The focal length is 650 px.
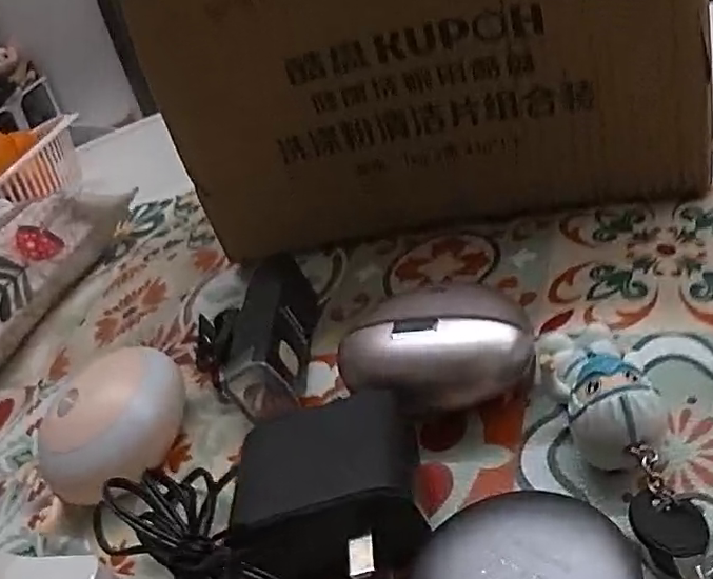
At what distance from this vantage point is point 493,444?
0.605 ft

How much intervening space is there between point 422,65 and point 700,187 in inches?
4.95

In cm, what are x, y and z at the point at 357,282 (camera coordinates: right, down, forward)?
(0.0, -0.3, 28.3)

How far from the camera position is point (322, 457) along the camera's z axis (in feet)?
0.546

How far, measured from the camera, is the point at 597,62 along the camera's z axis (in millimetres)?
222

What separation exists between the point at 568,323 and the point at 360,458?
0.308 feet

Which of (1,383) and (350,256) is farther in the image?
(1,383)

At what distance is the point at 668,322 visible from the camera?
0.199 meters

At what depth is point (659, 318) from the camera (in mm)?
201

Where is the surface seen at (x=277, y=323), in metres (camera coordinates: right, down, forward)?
(-0.029, 0.011, 0.235)

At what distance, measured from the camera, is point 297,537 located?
154 mm

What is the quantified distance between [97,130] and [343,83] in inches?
69.77

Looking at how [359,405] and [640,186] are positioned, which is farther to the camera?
[640,186]

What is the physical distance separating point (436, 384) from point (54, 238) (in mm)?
325

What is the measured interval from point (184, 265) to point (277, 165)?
11.2 centimetres

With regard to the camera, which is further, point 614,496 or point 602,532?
point 614,496

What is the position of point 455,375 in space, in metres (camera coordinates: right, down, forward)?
(0.029, 0.025, 0.184)

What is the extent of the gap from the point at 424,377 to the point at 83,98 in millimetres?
1999

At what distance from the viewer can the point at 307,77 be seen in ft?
0.840

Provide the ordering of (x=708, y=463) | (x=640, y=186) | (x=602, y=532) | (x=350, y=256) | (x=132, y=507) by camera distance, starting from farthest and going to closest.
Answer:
(x=350, y=256) → (x=640, y=186) → (x=132, y=507) → (x=708, y=463) → (x=602, y=532)

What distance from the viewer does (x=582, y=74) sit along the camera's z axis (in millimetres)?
227

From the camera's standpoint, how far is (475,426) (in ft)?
0.631

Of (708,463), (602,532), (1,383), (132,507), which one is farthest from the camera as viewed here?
(1,383)
